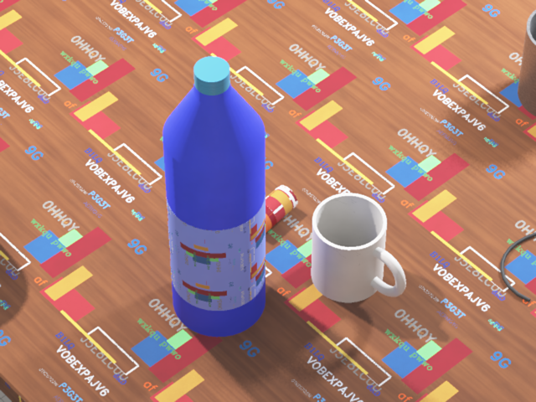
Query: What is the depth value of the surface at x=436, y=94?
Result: 2.03 m
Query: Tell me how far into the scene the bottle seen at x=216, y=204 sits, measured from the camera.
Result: 1.68 m
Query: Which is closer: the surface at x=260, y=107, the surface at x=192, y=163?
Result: the surface at x=192, y=163
